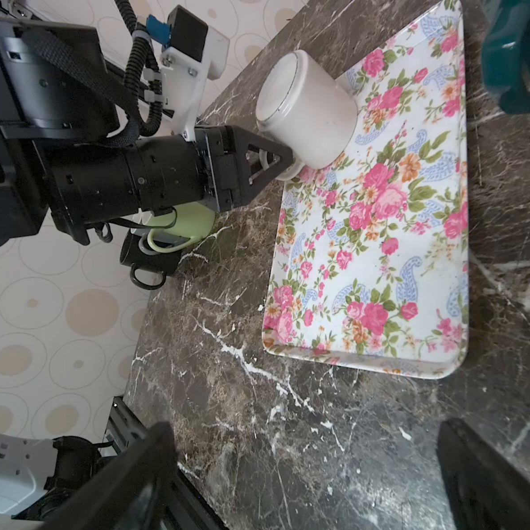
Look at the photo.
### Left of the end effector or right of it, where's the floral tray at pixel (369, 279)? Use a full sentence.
From the hand's current position, the floral tray at pixel (369, 279) is to the right.

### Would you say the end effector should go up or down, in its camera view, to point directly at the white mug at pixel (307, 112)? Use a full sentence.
To be aimed dead at the white mug at pixel (307, 112), I should move in my camera view up.

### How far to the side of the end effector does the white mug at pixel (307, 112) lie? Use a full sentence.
The lateral offset of the white mug at pixel (307, 112) from the gripper fingertips is 0.2 cm to the right.

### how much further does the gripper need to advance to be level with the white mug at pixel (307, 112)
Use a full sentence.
The white mug at pixel (307, 112) lies ahead of the gripper tips, along the gripper axis, by 25.7 cm.

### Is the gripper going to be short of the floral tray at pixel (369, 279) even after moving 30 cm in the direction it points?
No.

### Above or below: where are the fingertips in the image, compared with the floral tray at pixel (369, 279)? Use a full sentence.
The fingertips appear below the floral tray at pixel (369, 279) in the image.

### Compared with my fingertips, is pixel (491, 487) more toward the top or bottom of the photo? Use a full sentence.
Pixel (491, 487) is closer to the bottom edge than the fingertips.

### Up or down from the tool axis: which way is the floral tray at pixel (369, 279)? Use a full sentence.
For pointing at the floral tray at pixel (369, 279), the required vertical shift in gripper coordinates is down.

